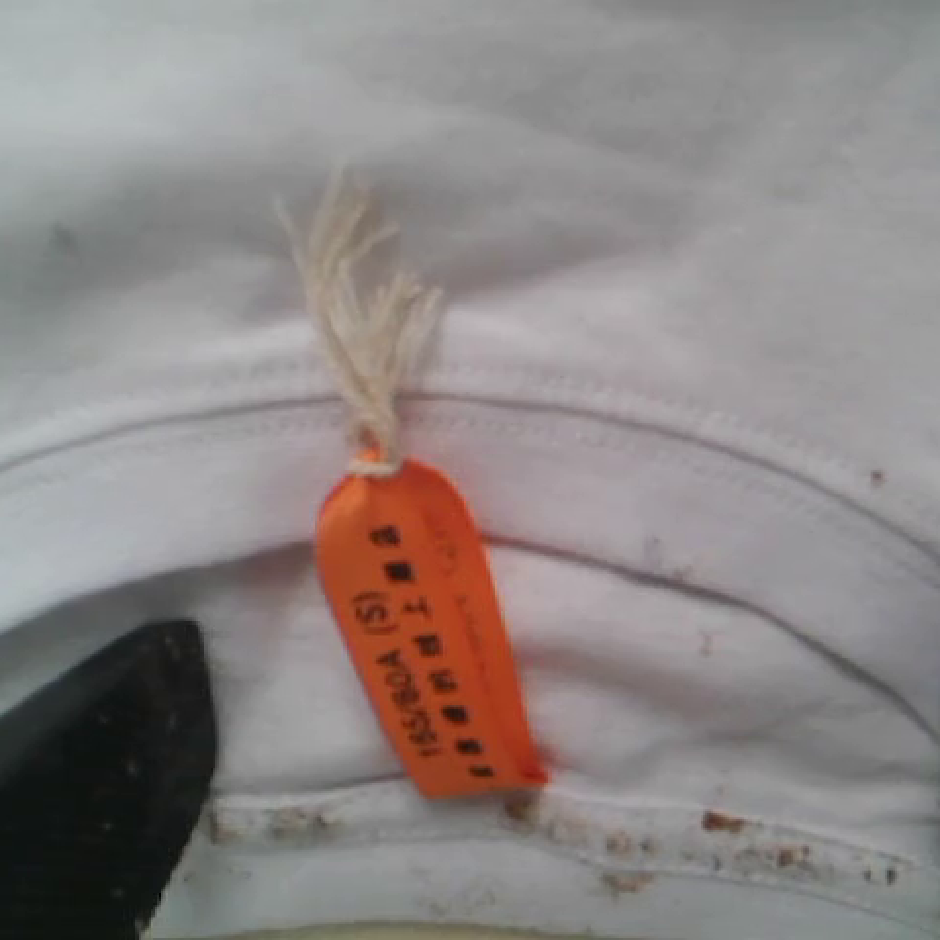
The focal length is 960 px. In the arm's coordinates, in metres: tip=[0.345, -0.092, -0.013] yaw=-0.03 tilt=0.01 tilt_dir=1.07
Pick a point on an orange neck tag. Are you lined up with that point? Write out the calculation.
Orange neck tag: pixel (429, 627)
Going straight down, the gripper lands at: (586, 674)
Offset right in the image ≈ -0.018 m
Offset up in the image ≈ 0.011 m
Image right, in the arm's axes = (cos(yaw), sin(yaw)) = (cos(-0.03), sin(-0.03)) = (1.000, -0.030)
Image up, in the arm's axes = (-sin(yaw), cos(yaw)) = (0.030, 1.000)
Move = offset right × image right + offset up × image up = -0.018 × (1.000, -0.030) + 0.011 × (0.030, 1.000) = (-0.018, 0.012) m
New position = tip + move = (0.345, -0.092) + (-0.018, 0.012) = (0.327, -0.080) m
Length of the move = √((-0.018)² + 0.012²) = 0.022 m
Lined up (within 0.02 m)? 0.022 ≥ 0.02, so no
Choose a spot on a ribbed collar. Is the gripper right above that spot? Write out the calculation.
Ribbed collar: pixel (733, 492)
Going straight down, the gripper lands at: (586, 674)
Offset right in the image ≈ 0.017 m
Offset up in the image ≈ 0.025 m
Image right, in the arm's axes = (cos(yaw), sin(yaw)) = (cos(-0.03), sin(-0.03)) = (1.000, -0.030)
Image up, in the arm's axes = (-sin(yaw), cos(yaw)) = (0.030, 1.000)
Move = offset right × image right + offset up × image up = 0.017 × (1.000, -0.030) + 0.025 × (0.030, 1.000) = (0.018, 0.024) m
New position = tip + move = (0.345, -0.092) + (0.018, 0.024) = (0.363, -0.068) m
Length of the move = √(0.018² + 0.024²) = 0.030 m
Lined up (within 0.02 m)? 0.030 ≥ 0.02, so no
